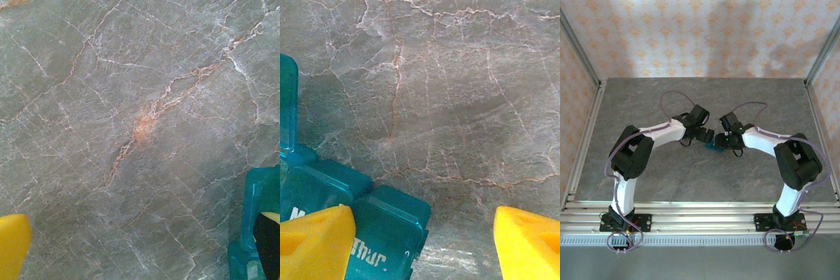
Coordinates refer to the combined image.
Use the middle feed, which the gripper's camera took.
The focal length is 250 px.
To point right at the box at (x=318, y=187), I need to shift 4.1 cm to the left and 0.8 cm up.
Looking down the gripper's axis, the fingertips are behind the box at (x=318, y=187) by 0.8 cm.
